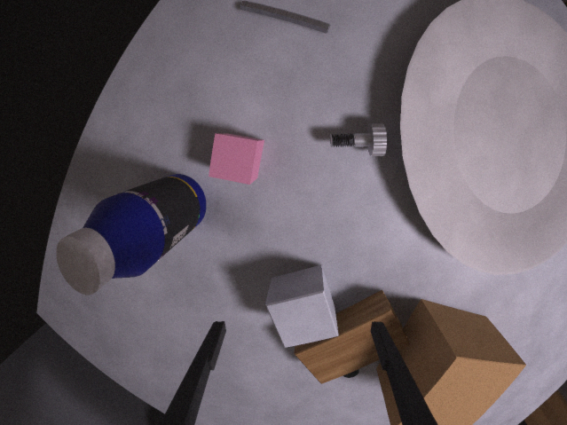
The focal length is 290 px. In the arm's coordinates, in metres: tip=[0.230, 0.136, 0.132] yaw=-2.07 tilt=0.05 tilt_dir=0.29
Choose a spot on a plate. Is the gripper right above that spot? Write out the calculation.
Plate: pixel (500, 134)
Going straight down, the gripper lands at: (302, 252)
Gap right in the picture ~ 0.169 m
Gap up in the picture ~ 0.107 m
Picture right, in the arm's axes = (cos(yaw), sin(yaw)) = (cos(-2.07), sin(-2.07)) = (-0.479, -0.878)
Picture up, in the arm's axes = (-sin(yaw), cos(yaw)) = (0.878, -0.479)
Move = gap right * picture right + gap up * picture up = 0.169 * (-0.479, -0.878) + 0.107 * (0.878, -0.479) = (0.013, -0.200) m
Target = tip + move = (0.230, 0.136) + (0.013, -0.200) = (0.243, -0.064) m
Distance to move = sqrt(0.013**2 + (-0.200)**2) = 0.200 m
Lined up (within 0.02 m)? 0.200 >= 0.02, so no
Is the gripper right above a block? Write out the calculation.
Block: pixel (351, 340)
Going straight down, the gripper lands at: (302, 252)
Gap right in the picture ~ 0.042 m
Gap up in the picture ~ -0.065 m
Picture right, in the arm's axes = (cos(yaw), sin(yaw)) = (cos(-2.07), sin(-2.07)) = (-0.479, -0.878)
Picture up, in the arm's axes = (-sin(yaw), cos(yaw)) = (0.878, -0.479)
Move = gap right * picture right + gap up * picture up = 0.042 * (-0.479, -0.878) + (-0.065) * (0.878, -0.479) = (-0.077, -0.006) m
Target = tip + move = (0.230, 0.136) + (-0.077, -0.006) = (0.153, 0.130) m
Distance to move = sqrt((-0.077)**2 + (-0.006)**2) = 0.077 m
Lined up (within 0.02 m)? 0.077 >= 0.02, so no
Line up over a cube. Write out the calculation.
Cube: pixel (302, 307)
Going straight down, the gripper lands at: (302, 252)
Gap right in the picture ~ 0.000 m
Gap up in the picture ~ -0.024 m
Picture right, in the arm's axes = (cos(yaw), sin(yaw)) = (cos(-2.07), sin(-2.07)) = (-0.479, -0.878)
Picture up, in the arm's axes = (-sin(yaw), cos(yaw)) = (0.878, -0.479)
Move = gap right * picture right + gap up * picture up = 0.000 * (-0.479, -0.878) + (-0.024) * (0.878, -0.479) = (-0.021, 0.011) m
Target = tip + move = (0.230, 0.136) + (-0.021, 0.011) = (0.209, 0.147) m
Distance to move = sqrt((-0.021)**2 + 0.011**2) = 0.024 m
Lined up already (within 0.02 m)? 0.024 >= 0.02, so no
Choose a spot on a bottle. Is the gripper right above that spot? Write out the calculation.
Bottle: pixel (130, 232)
Going straight down, the gripper lands at: (302, 252)
Gap right in the picture ~ -0.085 m
Gap up in the picture ~ 0.050 m
Picture right, in the arm's axes = (cos(yaw), sin(yaw)) = (cos(-2.07), sin(-2.07)) = (-0.479, -0.878)
Picture up, in the arm's axes = (-sin(yaw), cos(yaw)) = (0.878, -0.479)
Move = gap right * picture right + gap up * picture up = -0.085 * (-0.479, -0.878) + 0.050 * (0.878, -0.479) = (0.085, 0.051) m
Target = tip + move = (0.230, 0.136) + (0.085, 0.051) = (0.315, 0.187) m
Distance to move = sqrt(0.085**2 + 0.051**2) = 0.099 m
Lined up (within 0.02 m)? 0.099 >= 0.02, so no
